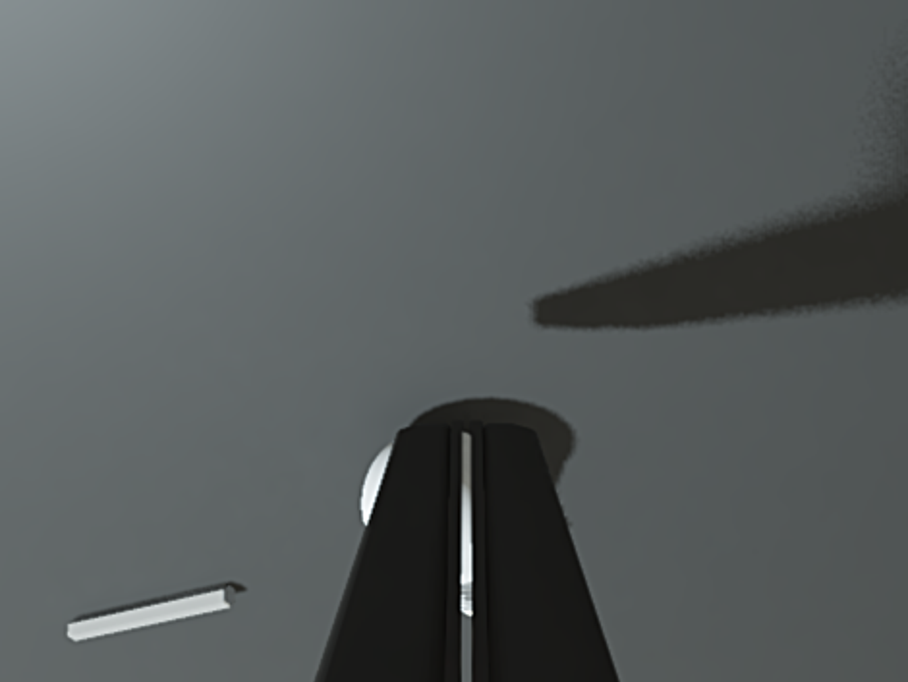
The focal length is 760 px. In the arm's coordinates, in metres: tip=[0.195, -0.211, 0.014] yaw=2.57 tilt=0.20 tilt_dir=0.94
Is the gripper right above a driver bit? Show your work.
Driver bit: pixel (151, 611)
Spot straight below the gripper: (468, 316)
Offset right in the picture ~ -0.074 m
Offset up in the picture ~ -0.093 m
Picture right, in the arm's axes = (cos(yaw), sin(yaw)) = (cos(2.57), sin(2.57)) = (-0.841, 0.541)
Picture up, in the arm's axes = (-sin(yaw), cos(yaw)) = (-0.541, -0.841)
Move = offset right * picture right + offset up * picture up = -0.074 * (-0.841, 0.541) + (-0.093) * (-0.541, -0.841) = (0.113, 0.038) m
Goal = tip + move = (0.195, -0.211) + (0.113, 0.038) = (0.308, -0.173) m
Distance to move = sqrt(0.113**2 + 0.038**2) = 0.119 m
Lined up (within 0.02 m)? 0.119 >= 0.02, so no
